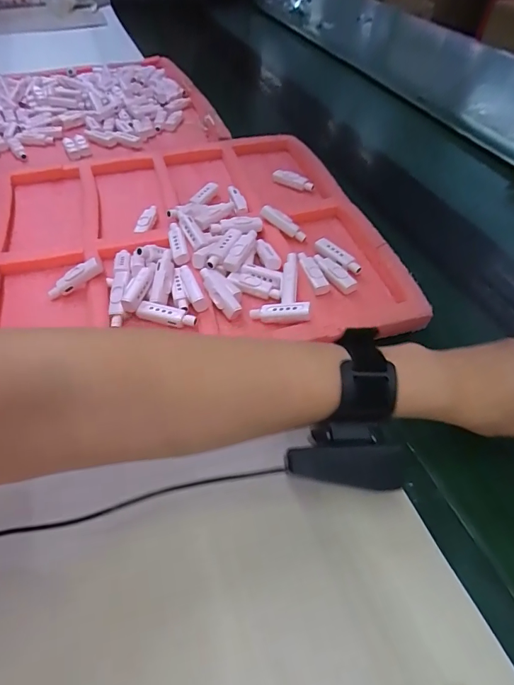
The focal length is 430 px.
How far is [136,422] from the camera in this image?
0.675 ft

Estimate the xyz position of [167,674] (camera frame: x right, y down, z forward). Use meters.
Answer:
(-0.050, 0.187, 0.240)

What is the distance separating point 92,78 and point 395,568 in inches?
33.78

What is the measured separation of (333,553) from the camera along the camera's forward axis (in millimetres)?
271

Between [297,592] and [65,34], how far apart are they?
1363 millimetres

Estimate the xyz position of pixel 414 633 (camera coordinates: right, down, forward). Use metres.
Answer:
(0.091, 0.169, 0.247)

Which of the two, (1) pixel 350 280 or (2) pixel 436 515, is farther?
(1) pixel 350 280

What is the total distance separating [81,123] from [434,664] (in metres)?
0.76

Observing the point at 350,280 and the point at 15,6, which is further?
the point at 15,6

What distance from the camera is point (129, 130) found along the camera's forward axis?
0.63 meters

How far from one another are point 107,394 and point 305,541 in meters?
0.17

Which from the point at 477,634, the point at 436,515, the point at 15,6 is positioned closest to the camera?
the point at 477,634

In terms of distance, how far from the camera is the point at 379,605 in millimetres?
255

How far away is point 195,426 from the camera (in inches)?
8.59

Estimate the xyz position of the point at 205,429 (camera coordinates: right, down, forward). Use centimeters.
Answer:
(-2.7, 4.5, 22.1)

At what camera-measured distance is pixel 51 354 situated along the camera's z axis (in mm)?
191

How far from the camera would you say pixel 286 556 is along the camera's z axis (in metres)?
0.27

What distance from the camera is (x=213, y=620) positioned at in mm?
255

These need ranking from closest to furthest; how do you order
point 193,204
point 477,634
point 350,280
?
point 477,634 < point 350,280 < point 193,204

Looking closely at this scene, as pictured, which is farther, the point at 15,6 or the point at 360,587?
the point at 15,6

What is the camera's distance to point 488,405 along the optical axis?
26.7 centimetres

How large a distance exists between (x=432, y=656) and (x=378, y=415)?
0.14m
